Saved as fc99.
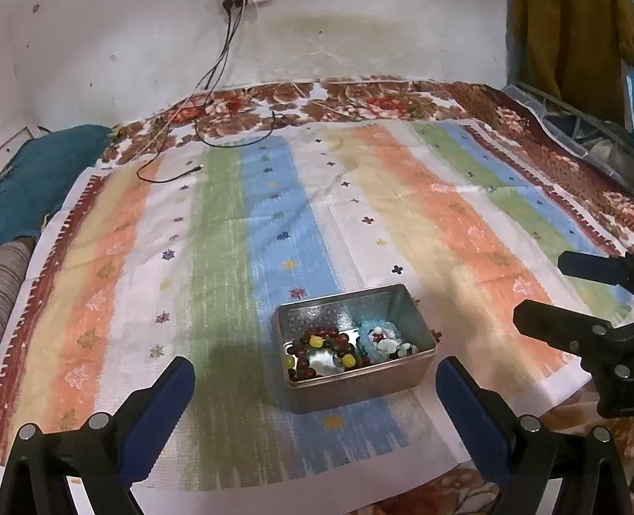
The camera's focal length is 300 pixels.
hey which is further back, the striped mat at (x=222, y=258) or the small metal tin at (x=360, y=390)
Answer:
the striped mat
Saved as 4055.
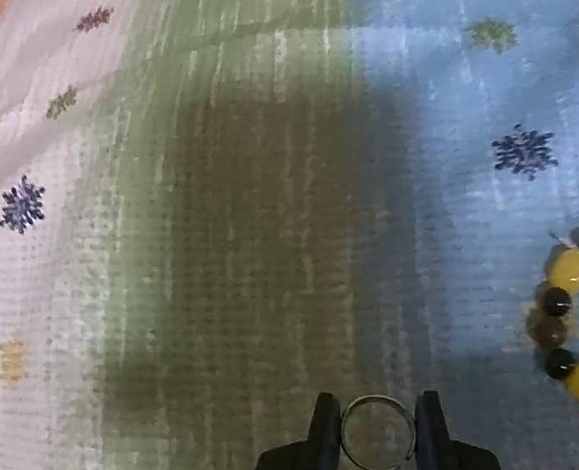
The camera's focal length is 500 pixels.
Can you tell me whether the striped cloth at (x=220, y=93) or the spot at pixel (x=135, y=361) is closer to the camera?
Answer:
the spot at pixel (x=135, y=361)
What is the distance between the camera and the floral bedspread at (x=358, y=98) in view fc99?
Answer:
approximately 925 mm
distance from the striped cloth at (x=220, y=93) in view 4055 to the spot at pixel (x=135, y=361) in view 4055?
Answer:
approximately 102 mm
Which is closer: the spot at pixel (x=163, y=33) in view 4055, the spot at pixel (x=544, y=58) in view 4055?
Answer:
the spot at pixel (x=544, y=58) in view 4055
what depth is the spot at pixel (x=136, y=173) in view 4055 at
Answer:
approximately 179 mm
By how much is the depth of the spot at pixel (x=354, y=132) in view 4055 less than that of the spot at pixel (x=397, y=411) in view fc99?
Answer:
91 mm
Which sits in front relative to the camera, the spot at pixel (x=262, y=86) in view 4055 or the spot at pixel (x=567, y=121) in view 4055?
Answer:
the spot at pixel (x=567, y=121) in view 4055
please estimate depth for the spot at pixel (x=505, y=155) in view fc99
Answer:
approximately 764 mm
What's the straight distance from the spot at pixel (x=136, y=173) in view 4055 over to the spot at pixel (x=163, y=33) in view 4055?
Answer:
approximately 78 mm
